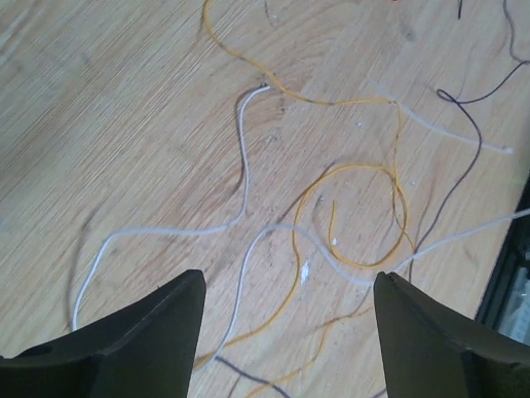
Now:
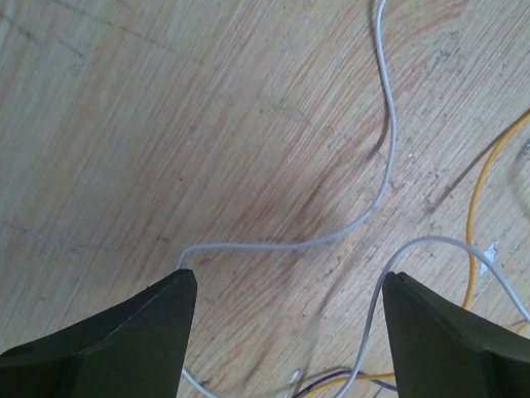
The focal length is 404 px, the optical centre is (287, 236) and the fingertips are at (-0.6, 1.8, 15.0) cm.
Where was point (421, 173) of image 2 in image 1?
[263, 206]
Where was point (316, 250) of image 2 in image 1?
[197, 252]
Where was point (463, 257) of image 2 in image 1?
[290, 269]
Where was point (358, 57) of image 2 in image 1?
[228, 129]
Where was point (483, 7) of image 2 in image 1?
[292, 118]
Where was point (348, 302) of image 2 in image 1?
[217, 297]
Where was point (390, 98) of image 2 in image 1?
[245, 157]
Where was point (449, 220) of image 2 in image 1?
[280, 241]
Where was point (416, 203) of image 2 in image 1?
[260, 226]
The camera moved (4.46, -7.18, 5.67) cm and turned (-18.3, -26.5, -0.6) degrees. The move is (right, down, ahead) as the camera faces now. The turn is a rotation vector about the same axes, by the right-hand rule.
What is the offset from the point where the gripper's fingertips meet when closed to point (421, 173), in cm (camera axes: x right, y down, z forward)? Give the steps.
Match in image 1: (263, 206)
Lens distortion: small
With the camera's turn undone = (263, 206) rotated by (18.3, 26.5, 0.6) degrees = (469, 57)
Parallax in y = 57 - 173 = -116 px
Pixels from centre = 57 - 236 = -179 px
Depth = (focal length × move down - pixels from centre × move ahead) / parallax = (404 × (-7.18) - (-179) × 5.67) / (-116) = (-2900.72 - (-1014.93)) / (-116) = -1885.79 / (-116) = 16.3 cm
Right of the camera = (x - centre x) × depth / focal length = (421 - 287) × 16.3 / 404 = 5.4 cm
Down from the camera = (y - centre y) × depth / focal length = (173 - 236) × 16.3 / 404 = -2.5 cm
Offset = (right, down, depth) - fingertips = (5.4, -2.5, 16.3) - (-0.6, 1.8, 15.0) = (6.0, -4.3, 1.3) cm
If I closed now, would that point be between the fingertips? no
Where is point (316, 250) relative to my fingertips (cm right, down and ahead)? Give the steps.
Match in image 1: (197, 252)
Lens distortion: small
With the camera's turn undone = (197, 252) rotated by (18.3, 26.5, 0.6) degrees = (390, 117)
Parallax in y = 117 - 250 = -133 px
Pixels from centre = 117 - 236 = -119 px
Depth = (focal length × move down - pixels from centre × move ahead) / parallax = (404 × (-7.18) - (-119) × 5.67) / (-133) = (-2900.72 - (-674.73)) / (-133) = -2225.99 / (-133) = 16.7 cm
Right of the camera = (x - centre x) × depth / focal length = (316 - 287) × 16.7 / 404 = 1.2 cm
Down from the camera = (y - centre y) × depth / focal length = (250 - 236) × 16.7 / 404 = 0.6 cm
Offset = (right, down, depth) - fingertips = (1.2, 0.6, 16.7) - (-0.6, 1.8, 15.0) = (1.8, -1.2, 1.7) cm
If I closed now, would that point be between the fingertips? no
